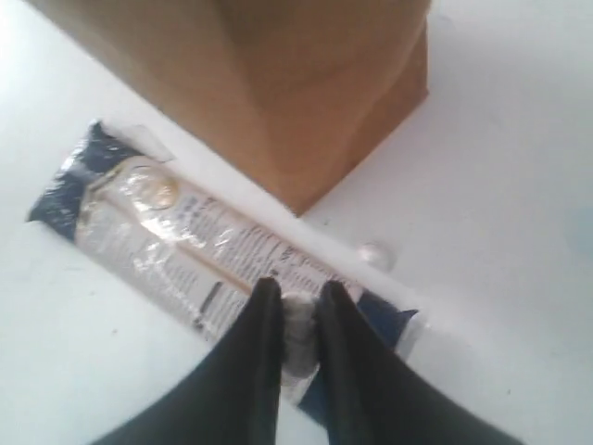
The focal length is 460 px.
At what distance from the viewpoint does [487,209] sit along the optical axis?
0.326 meters

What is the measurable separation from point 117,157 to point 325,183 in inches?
6.63

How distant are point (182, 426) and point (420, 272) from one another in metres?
0.280

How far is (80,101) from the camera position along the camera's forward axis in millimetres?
413

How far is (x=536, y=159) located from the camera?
330mm

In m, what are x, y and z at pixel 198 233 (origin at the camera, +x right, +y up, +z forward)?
(-0.070, -0.023, 0.332)

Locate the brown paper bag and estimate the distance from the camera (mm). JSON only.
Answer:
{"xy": [306, 83], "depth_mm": 200}

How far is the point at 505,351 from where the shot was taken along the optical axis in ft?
0.977

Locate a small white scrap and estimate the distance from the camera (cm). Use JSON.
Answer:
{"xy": [375, 252], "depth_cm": 32.9}

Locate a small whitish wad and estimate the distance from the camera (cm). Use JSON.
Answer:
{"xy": [298, 324], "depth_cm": 10.2}

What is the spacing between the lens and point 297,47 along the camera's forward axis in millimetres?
175

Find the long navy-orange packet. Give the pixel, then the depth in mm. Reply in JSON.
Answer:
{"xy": [186, 245], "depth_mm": 330}

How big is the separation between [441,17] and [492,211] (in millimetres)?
167

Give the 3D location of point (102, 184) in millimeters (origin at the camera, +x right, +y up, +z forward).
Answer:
(-147, 14, 350)

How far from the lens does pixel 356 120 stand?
27.7 centimetres

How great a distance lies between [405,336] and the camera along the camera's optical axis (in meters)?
0.310

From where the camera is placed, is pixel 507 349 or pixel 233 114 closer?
pixel 233 114

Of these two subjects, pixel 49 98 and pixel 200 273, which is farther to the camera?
pixel 49 98

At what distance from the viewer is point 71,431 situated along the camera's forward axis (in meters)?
0.327
